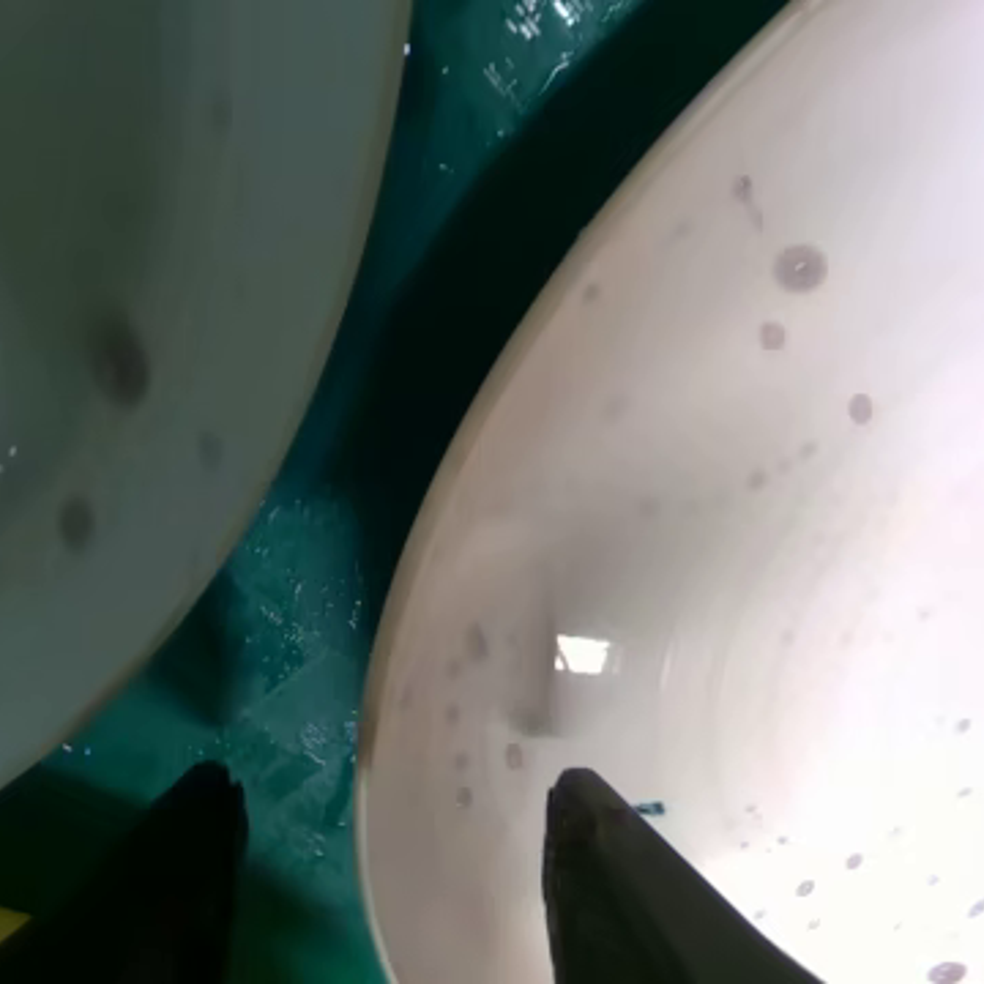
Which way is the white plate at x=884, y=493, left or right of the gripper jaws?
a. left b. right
b. right
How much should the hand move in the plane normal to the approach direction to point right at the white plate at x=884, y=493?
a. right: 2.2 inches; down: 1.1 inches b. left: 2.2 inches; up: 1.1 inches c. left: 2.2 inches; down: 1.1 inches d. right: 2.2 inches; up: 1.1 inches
d. right: 2.2 inches; up: 1.1 inches
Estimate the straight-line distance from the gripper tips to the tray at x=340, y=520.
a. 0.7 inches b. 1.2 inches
b. 1.2 inches
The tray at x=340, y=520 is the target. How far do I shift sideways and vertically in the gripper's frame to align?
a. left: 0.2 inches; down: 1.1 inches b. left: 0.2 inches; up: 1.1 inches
b. left: 0.2 inches; up: 1.1 inches
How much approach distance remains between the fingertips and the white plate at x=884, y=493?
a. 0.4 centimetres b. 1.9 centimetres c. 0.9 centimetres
b. 1.9 centimetres
